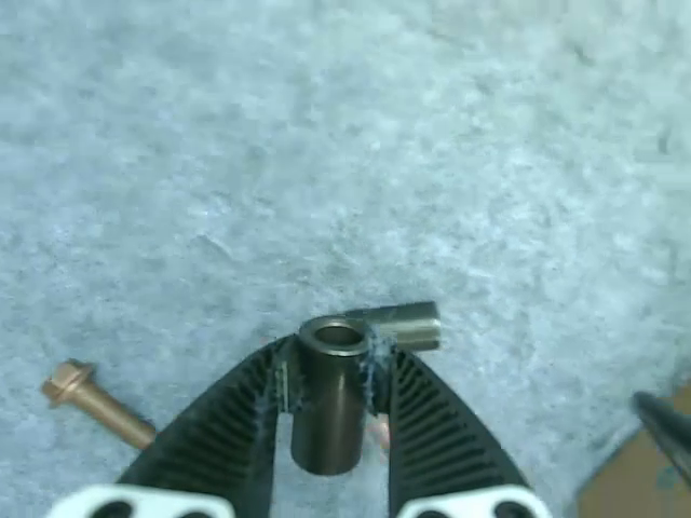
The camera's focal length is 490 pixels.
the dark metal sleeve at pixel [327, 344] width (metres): 0.015
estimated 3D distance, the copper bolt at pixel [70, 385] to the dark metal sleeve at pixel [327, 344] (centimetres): 12.1
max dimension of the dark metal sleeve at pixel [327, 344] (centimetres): 4.0
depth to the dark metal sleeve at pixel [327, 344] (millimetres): 117
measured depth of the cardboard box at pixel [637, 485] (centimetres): 18.1
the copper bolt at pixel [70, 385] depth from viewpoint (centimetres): 18.1
